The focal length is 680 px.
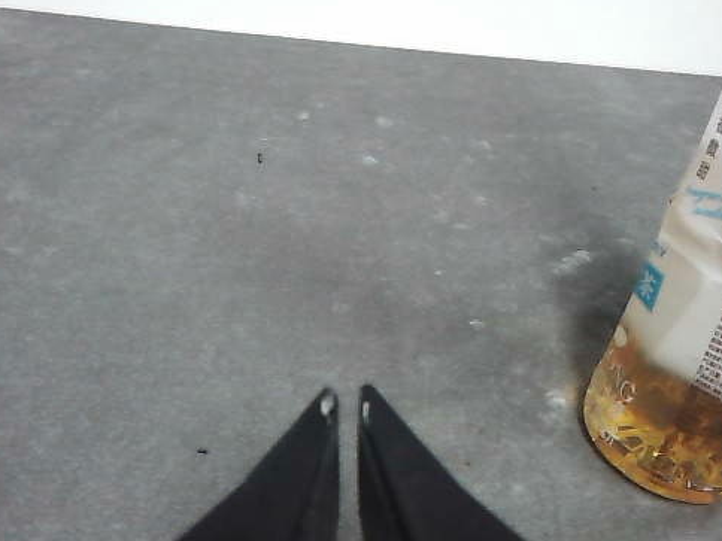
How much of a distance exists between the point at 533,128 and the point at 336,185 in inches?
8.17

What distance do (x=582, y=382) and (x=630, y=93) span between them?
44.4cm

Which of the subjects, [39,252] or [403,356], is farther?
[39,252]

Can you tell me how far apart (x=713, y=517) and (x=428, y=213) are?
0.736 ft

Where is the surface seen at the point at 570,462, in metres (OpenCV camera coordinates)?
(0.083, 0.076, 0.273)

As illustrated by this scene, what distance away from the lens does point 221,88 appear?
1.801ft

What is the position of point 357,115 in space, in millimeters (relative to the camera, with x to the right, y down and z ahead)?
(-3, -124, 537)

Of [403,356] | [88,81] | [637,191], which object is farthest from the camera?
[88,81]

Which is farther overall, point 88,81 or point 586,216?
point 88,81

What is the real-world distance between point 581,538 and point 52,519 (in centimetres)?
18.1

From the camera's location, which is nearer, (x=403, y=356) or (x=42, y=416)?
(x=42, y=416)

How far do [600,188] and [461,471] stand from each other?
0.941ft

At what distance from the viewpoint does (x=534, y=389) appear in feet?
1.000

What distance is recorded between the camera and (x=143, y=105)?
505 mm

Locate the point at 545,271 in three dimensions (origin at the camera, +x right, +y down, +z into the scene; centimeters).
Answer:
(10.3, 0.1, 38.2)

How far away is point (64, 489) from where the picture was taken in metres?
0.235

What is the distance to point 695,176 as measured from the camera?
19.6 centimetres

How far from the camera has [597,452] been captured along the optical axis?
0.916 feet

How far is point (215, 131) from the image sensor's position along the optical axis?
18.90 inches

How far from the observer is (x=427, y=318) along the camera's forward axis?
1.106ft

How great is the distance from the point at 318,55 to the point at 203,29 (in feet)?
0.407

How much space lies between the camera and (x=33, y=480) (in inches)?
9.32

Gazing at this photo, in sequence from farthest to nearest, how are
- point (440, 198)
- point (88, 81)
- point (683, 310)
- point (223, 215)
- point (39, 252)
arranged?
point (88, 81) → point (440, 198) → point (223, 215) → point (39, 252) → point (683, 310)
